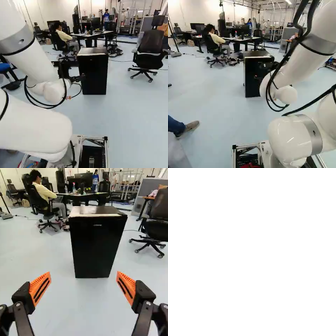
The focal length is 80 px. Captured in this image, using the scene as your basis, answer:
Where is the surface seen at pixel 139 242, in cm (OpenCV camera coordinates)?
(122.8, -20.9, 187.6)

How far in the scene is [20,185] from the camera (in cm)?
499.0

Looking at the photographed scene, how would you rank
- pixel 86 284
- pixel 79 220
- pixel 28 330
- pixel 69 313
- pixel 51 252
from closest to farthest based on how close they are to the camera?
pixel 28 330, pixel 79 220, pixel 69 313, pixel 86 284, pixel 51 252

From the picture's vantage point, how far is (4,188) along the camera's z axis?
4.702 metres

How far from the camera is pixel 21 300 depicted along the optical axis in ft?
0.346

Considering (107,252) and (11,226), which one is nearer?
(107,252)

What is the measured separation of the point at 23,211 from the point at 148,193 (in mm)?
5516

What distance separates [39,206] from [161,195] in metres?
2.237

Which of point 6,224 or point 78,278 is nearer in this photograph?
point 78,278

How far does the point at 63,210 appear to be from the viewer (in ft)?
7.985

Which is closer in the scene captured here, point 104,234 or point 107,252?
point 104,234

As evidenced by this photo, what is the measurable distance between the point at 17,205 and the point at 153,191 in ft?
24.266

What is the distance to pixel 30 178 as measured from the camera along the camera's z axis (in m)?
1.552

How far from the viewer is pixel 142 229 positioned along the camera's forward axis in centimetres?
153.6

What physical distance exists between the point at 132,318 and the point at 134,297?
971 mm

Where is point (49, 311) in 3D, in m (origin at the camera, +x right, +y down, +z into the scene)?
(-0.354, 0.610, 0.831)

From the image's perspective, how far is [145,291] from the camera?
4.55 inches

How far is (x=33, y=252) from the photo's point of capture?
1.615 m

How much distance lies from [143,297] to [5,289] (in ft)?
4.802

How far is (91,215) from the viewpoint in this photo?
69.1cm

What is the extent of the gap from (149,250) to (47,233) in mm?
2367

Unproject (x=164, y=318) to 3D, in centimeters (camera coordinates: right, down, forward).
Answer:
(8.9, 7.3, 8.6)

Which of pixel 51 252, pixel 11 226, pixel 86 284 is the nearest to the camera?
pixel 86 284
